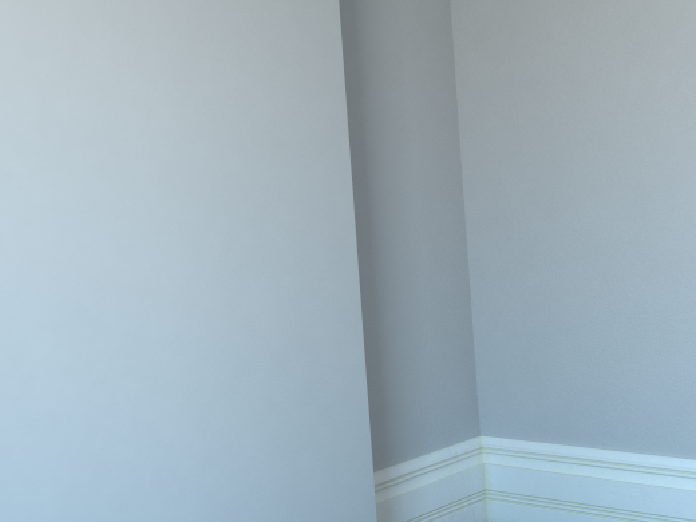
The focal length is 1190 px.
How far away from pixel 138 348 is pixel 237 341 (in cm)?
35

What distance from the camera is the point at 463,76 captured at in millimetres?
4756

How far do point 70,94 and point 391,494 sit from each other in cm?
201

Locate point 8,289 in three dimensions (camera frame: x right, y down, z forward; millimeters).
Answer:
(-851, 70, 3112)

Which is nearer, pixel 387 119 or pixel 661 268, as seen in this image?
pixel 661 268

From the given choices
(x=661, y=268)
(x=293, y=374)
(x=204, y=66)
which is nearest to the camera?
(x=204, y=66)

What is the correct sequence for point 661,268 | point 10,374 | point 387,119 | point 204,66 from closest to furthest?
point 10,374
point 204,66
point 661,268
point 387,119

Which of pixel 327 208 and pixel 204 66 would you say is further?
pixel 327 208

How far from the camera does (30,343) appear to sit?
315 cm

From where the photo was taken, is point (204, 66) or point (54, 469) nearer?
point (54, 469)

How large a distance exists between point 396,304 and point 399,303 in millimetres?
14

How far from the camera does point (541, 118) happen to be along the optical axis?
4.50 m

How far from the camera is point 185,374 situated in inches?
138

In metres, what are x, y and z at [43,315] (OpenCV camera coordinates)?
(-0.78, 0.14, 3.18)

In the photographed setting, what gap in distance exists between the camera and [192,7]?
11.5 ft

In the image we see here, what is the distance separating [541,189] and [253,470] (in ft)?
5.33

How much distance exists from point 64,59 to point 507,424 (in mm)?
2407

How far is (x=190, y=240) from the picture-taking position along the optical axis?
11.5 feet

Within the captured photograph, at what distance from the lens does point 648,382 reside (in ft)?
14.1

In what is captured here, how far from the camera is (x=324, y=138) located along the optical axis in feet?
12.7

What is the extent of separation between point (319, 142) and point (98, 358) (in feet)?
3.40

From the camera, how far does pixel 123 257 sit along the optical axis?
335 centimetres

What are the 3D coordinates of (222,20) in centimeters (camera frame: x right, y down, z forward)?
(-37, -72, 359)
